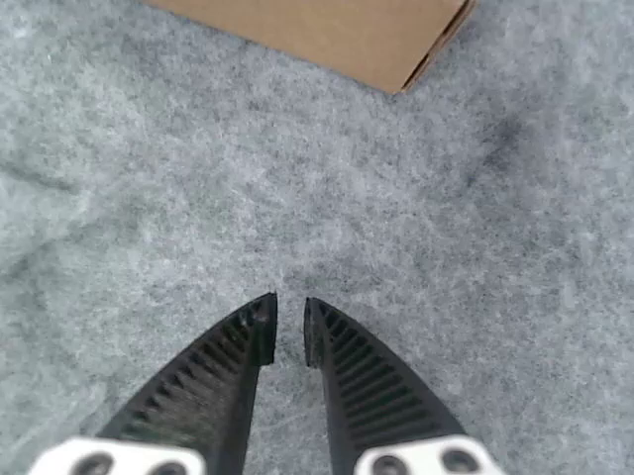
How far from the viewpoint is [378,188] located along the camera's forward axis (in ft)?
0.488

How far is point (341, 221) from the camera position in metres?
0.146

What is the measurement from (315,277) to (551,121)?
99 mm

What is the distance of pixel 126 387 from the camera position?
0.132m

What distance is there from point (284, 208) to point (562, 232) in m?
0.095

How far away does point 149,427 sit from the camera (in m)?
0.082

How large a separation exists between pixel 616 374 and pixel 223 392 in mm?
135

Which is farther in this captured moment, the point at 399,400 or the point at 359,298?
the point at 359,298

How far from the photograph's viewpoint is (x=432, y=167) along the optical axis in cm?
15.1

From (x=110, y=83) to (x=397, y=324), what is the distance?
119 millimetres

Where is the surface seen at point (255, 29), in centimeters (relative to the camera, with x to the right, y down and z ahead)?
(-2.2, -6.6, 14.1)

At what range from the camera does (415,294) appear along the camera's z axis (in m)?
0.147

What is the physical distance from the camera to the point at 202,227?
0.458ft

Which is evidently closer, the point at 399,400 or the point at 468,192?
the point at 399,400

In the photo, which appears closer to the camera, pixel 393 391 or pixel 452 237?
pixel 393 391

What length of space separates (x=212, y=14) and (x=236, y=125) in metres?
0.034

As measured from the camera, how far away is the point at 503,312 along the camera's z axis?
5.91 inches

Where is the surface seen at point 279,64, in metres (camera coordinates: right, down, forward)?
(-0.015, -0.057, 0.148)

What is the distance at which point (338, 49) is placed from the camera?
13.9 cm

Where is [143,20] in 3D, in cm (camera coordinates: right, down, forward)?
(-5.9, -7.0, 14.4)

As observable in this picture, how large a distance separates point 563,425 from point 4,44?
0.714 feet
